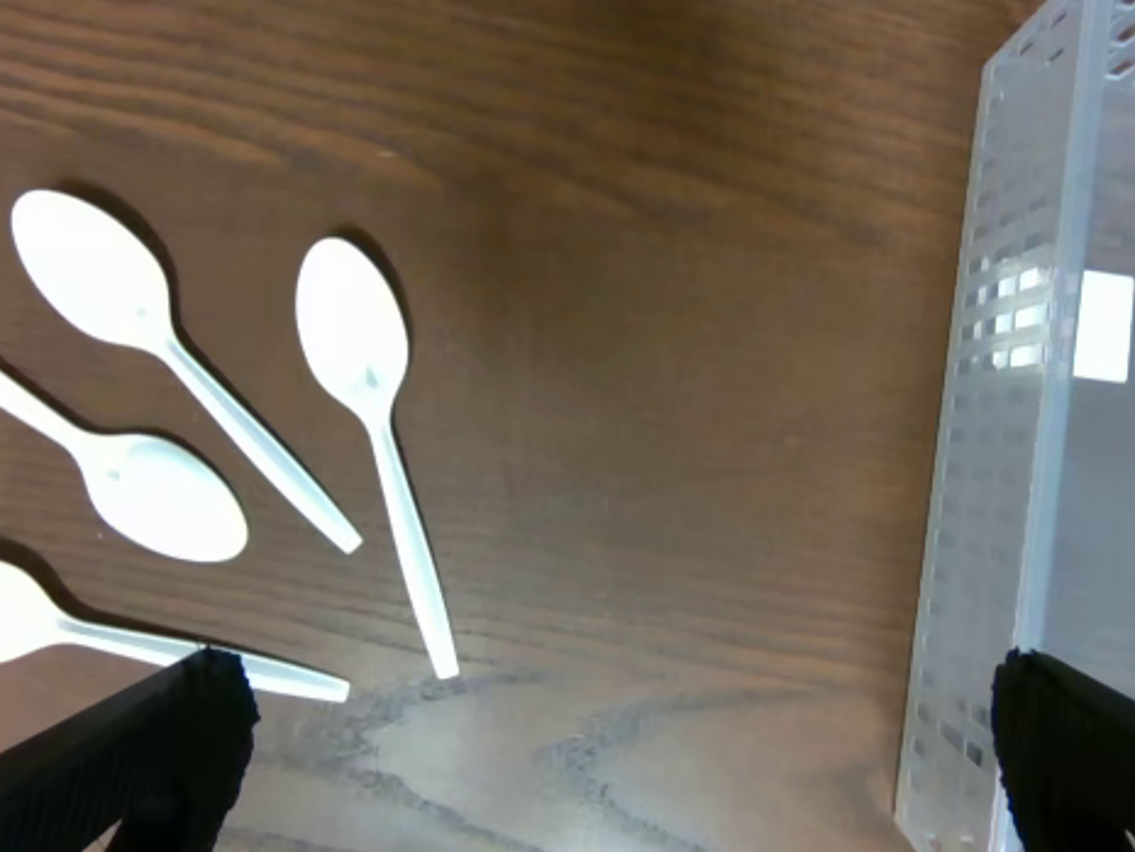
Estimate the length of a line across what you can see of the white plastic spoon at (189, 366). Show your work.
True span ≈ 17.0 cm
Edge pixels: (21, 198), (357, 534)
Span in the image = √((357 - 21)² + (534 - 198)²) = 475 px
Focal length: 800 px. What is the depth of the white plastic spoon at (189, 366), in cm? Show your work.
Depth = focal length · true span / span in the image = 800 · 17.0 / 475 = 28.6 cm
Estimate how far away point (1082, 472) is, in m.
0.330
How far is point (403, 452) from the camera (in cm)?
30.2
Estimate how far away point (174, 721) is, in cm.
8.1
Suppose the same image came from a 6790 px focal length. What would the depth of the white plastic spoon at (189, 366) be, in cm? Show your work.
Depth = focal length · true span / span in the image = 6790 · 17.0 / 475 = 243.0 cm
